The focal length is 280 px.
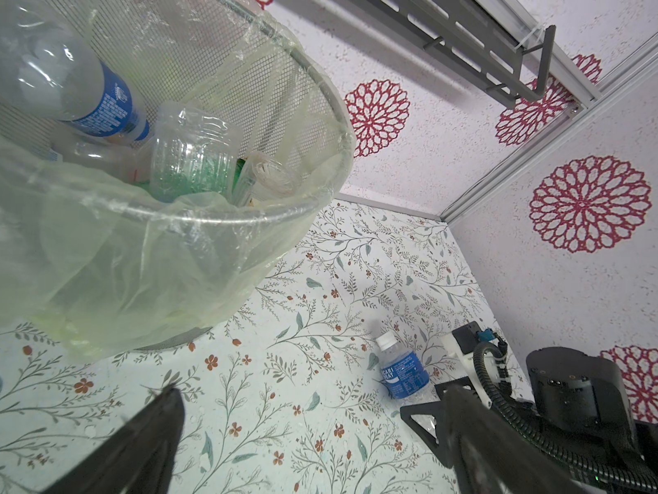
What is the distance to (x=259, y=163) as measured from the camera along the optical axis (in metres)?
0.282

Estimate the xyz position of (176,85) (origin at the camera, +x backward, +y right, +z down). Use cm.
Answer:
(-27.6, -15.6, -15.4)

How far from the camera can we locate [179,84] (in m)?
0.275

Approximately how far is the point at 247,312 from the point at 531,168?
2.498ft

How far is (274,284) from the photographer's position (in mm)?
447

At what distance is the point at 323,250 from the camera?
0.537m

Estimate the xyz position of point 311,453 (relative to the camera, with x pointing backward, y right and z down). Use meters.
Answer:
(-0.351, -0.023, 0.245)

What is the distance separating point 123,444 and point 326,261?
46.2cm

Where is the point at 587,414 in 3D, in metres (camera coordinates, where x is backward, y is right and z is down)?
(-0.255, 0.232, 0.141)

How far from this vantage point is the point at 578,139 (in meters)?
0.644

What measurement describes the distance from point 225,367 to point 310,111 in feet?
0.994

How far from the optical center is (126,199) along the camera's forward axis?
0.110m

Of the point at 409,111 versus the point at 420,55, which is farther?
the point at 409,111

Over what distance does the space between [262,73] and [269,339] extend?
31.3cm

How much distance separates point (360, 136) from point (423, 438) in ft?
1.673

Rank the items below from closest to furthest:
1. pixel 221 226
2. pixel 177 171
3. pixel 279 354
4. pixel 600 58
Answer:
1. pixel 221 226
2. pixel 177 171
3. pixel 279 354
4. pixel 600 58

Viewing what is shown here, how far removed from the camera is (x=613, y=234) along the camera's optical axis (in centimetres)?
59.2

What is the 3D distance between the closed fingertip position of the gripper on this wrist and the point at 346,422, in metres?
0.348

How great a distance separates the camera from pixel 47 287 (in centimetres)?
12.3

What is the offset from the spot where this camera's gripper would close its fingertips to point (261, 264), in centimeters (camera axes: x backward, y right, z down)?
(-7.9, -4.1, -4.0)

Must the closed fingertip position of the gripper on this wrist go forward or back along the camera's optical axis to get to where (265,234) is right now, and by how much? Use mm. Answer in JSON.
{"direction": "forward", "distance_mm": 51}

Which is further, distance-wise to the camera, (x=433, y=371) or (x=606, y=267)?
(x=606, y=267)

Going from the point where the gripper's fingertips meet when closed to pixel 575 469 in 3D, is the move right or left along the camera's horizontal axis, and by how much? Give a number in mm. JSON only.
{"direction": "right", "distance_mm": 222}

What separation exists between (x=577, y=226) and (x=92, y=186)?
84.5 centimetres

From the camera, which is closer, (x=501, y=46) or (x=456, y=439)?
(x=456, y=439)

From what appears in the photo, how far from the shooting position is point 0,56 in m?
0.167

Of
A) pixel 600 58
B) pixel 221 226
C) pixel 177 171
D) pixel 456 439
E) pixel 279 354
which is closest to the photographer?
pixel 456 439
